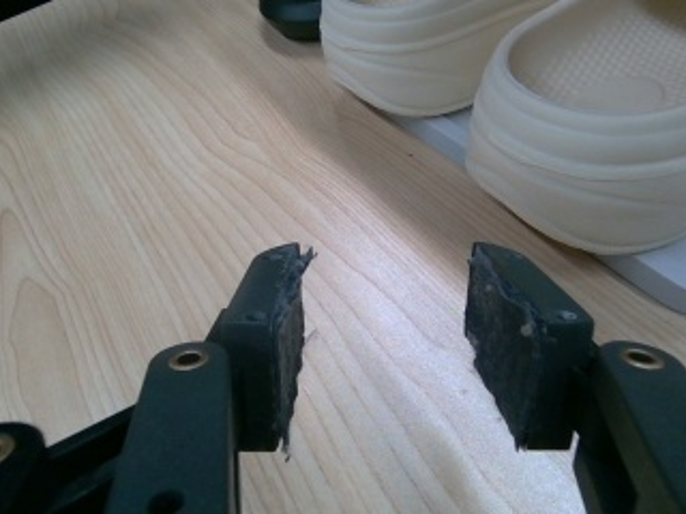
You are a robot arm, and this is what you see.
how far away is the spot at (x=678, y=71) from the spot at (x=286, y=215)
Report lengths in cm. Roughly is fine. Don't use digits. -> seventeen centimetres
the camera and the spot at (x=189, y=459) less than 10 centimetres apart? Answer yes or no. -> yes
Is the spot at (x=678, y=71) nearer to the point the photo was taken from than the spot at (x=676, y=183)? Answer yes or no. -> no
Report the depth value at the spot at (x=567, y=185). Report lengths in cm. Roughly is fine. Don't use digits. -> fourteen centimetres
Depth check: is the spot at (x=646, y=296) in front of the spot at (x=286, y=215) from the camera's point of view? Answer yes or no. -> yes
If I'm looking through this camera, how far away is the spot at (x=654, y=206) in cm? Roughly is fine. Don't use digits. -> fourteen centimetres
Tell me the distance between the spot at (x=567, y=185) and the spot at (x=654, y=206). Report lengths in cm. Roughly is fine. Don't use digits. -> three centimetres
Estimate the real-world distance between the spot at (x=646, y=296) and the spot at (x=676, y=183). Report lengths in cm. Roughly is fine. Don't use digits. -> five centimetres
